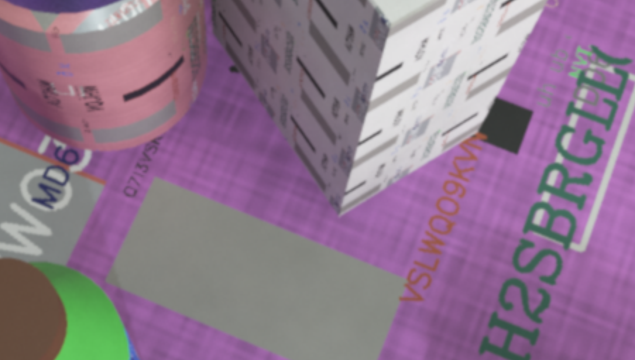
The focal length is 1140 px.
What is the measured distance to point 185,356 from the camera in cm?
43.0

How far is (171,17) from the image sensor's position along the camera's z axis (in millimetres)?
375

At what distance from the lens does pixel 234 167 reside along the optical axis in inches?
17.95

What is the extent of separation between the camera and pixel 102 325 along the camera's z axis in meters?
0.314

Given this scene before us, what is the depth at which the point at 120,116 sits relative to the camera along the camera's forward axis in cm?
41.8

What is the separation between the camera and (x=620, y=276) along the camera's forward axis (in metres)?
0.451

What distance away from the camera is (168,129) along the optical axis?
17.81 inches

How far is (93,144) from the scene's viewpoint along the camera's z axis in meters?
0.441
